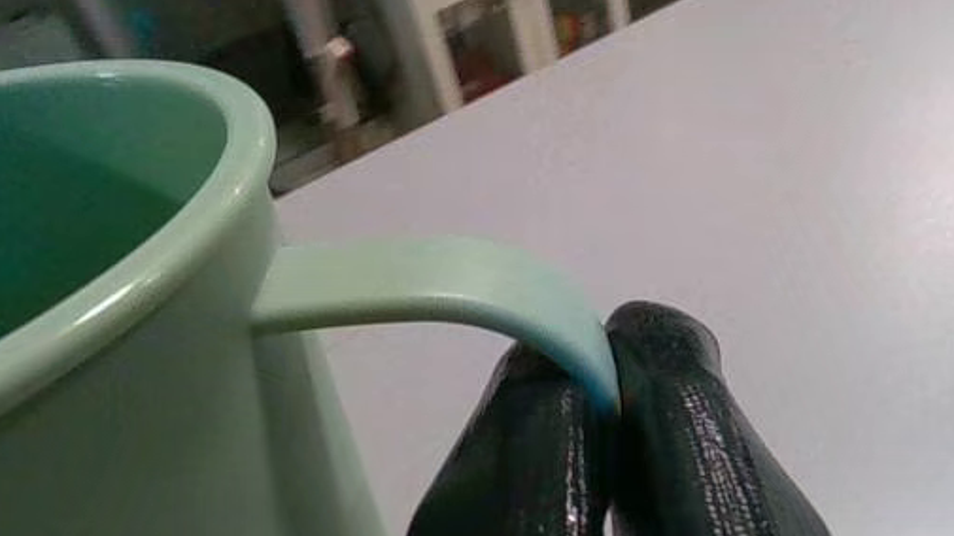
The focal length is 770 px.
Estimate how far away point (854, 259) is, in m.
0.35
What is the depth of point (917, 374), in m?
0.29
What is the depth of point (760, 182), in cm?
42.6
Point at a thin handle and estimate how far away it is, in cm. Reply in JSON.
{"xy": [403, 280], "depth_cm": 7.8}
